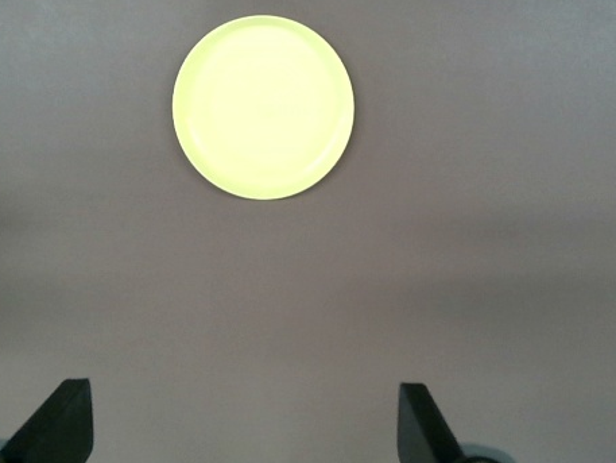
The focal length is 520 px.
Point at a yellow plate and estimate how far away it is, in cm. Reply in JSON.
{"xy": [262, 89], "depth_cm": 53.6}
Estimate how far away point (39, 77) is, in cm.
54.3
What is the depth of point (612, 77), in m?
0.530
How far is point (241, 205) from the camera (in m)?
0.564
